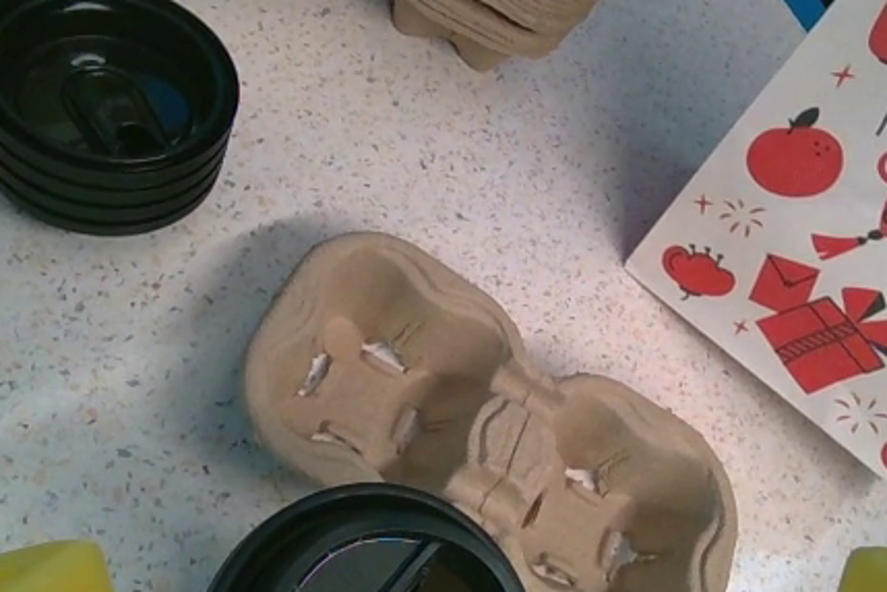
Input: Assuming the gripper stays put, which way should the gift bag at (881,241) be moved to align with it? Answer left or right.
Output: left
Input: in this photo, which way does the gift bag at (881,241) have to slide to end up at the round black plastic lid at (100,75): right or left?
Output: left
